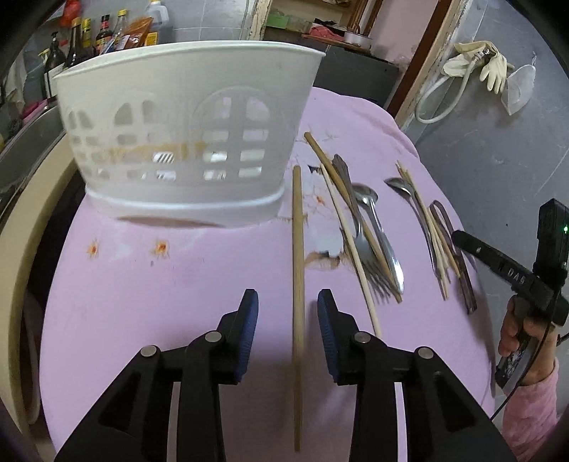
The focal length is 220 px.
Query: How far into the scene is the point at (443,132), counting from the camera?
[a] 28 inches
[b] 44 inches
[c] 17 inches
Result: [a]
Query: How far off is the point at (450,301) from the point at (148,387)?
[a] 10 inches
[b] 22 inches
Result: [a]
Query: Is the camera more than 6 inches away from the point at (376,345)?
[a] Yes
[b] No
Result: [b]
